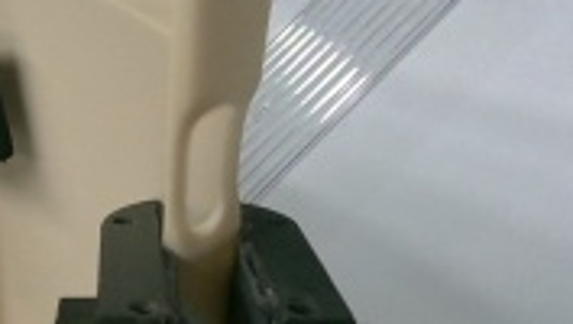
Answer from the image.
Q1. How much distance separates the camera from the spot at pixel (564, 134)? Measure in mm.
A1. 280

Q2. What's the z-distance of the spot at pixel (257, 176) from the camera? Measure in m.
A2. 0.343

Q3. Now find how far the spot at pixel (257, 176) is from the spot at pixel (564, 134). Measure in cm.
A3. 13.0

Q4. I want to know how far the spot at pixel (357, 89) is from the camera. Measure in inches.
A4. 13.9

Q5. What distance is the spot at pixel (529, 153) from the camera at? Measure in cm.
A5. 28.1

